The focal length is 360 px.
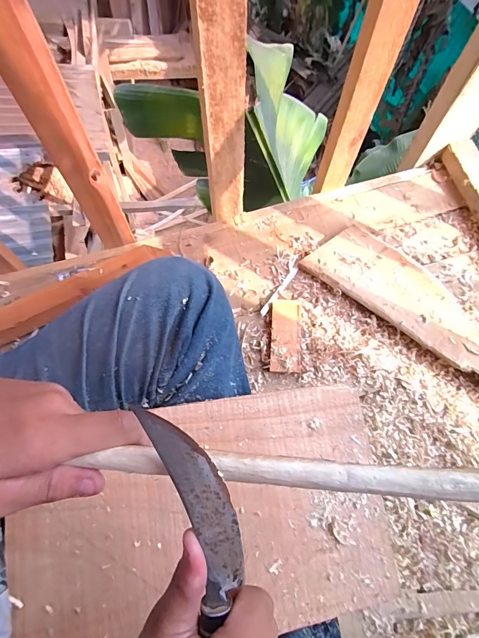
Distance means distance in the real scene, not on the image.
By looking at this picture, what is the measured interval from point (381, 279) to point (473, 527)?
0.365 m

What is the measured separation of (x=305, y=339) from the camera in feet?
1.881

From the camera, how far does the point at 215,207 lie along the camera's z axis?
24.80 inches

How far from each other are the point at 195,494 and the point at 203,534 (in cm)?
2.2

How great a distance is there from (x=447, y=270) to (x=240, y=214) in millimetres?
376

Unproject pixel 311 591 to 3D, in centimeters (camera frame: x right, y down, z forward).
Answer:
(6.3, 24.1, 31.7)

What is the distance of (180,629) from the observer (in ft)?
0.585

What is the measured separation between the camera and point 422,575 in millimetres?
451

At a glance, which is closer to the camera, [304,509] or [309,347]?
[304,509]

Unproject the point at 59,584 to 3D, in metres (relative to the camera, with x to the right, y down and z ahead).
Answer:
(-0.142, 0.211, 0.284)

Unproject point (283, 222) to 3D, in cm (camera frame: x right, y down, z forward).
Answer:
(8.1, -17.6, 65.1)

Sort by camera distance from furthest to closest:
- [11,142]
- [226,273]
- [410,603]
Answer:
[11,142] → [226,273] → [410,603]

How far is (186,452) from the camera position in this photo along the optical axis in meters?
0.173

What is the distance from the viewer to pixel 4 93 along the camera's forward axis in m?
2.035

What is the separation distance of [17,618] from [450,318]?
61.2cm

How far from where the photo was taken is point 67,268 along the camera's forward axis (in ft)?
2.040

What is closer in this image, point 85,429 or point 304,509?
point 85,429

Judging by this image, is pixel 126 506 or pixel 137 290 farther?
pixel 137 290

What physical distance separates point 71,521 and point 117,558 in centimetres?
4.9

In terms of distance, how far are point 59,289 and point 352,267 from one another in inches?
18.76

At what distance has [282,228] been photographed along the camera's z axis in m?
0.648

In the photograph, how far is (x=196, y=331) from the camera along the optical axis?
1.130 ft

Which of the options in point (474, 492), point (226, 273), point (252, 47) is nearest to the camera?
point (474, 492)
